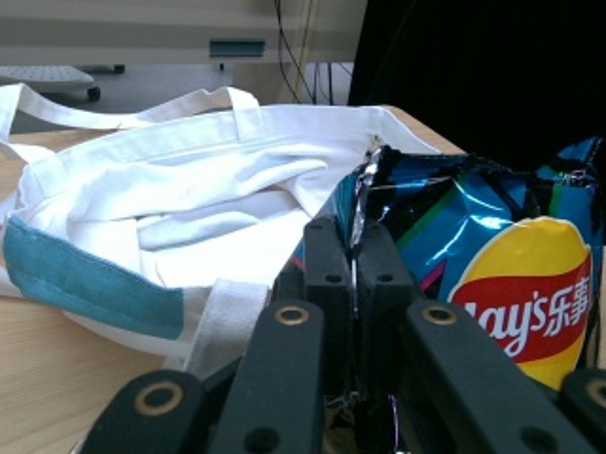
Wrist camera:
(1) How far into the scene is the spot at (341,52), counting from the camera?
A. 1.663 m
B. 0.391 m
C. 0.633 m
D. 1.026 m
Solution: A. 1.663 m
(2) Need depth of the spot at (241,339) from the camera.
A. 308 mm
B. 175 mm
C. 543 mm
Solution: B. 175 mm
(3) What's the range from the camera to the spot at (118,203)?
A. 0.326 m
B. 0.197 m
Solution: A. 0.326 m
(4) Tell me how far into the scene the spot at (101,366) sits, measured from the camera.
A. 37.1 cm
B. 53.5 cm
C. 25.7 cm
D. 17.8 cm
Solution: C. 25.7 cm
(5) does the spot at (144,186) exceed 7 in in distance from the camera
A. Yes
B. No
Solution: A. Yes
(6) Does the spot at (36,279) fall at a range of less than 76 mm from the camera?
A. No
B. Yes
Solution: A. No
